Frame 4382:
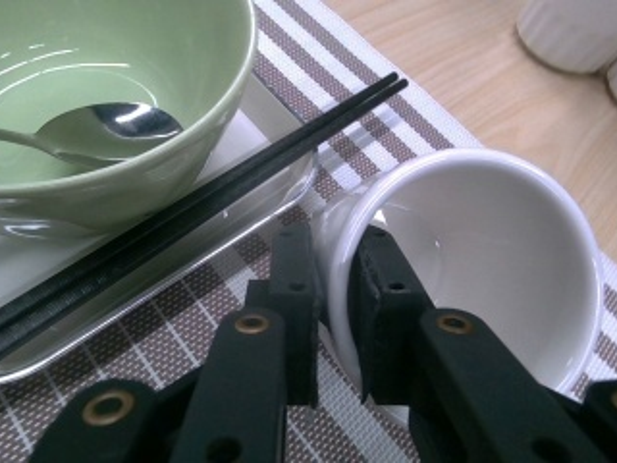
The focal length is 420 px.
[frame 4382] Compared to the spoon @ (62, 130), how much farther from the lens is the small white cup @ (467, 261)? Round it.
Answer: 2 cm
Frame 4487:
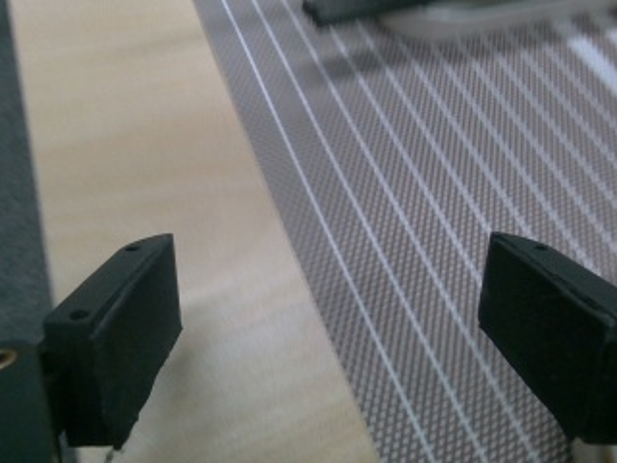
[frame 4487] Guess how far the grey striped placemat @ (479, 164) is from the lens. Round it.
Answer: 15 cm
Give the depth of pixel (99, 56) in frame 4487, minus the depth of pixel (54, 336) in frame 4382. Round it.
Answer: 2 cm
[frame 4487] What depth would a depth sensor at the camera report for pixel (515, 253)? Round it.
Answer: 8 cm
